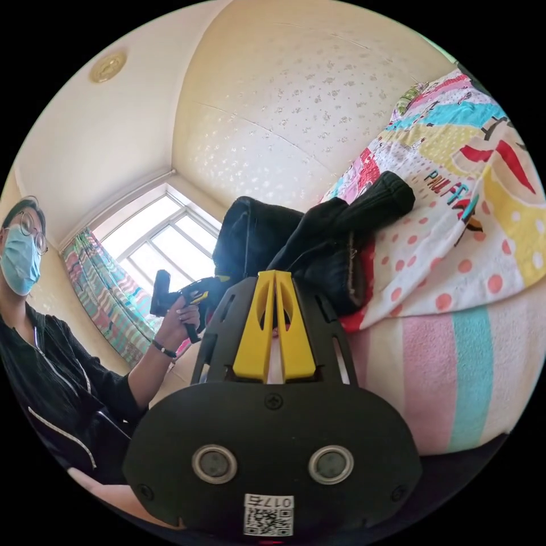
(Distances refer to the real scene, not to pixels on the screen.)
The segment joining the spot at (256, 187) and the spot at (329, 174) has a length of 3.6 feet.
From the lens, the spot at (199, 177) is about 7.9 feet away.
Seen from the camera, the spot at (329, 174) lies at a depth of 5.1 feet.
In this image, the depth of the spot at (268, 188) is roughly 6.8 feet.
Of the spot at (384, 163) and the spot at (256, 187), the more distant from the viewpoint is the spot at (256, 187).
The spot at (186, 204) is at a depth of 8.5 feet.
